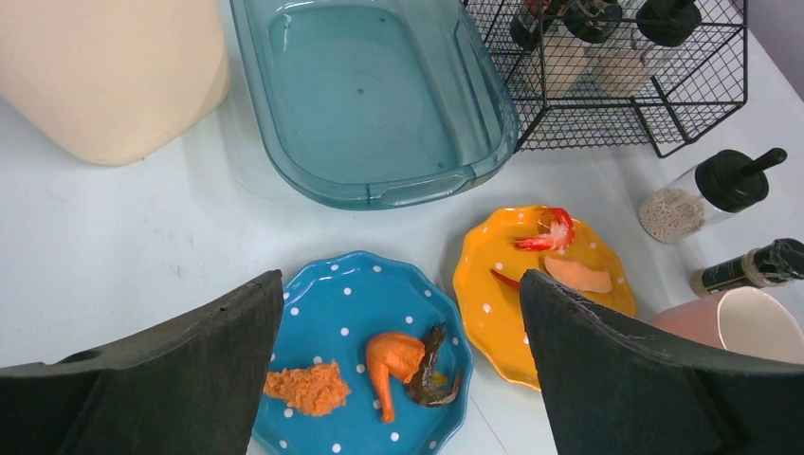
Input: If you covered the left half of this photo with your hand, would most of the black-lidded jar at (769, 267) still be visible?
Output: yes
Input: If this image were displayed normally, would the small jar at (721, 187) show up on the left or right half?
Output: right
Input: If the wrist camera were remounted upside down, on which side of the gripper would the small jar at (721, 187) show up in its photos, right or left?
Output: left
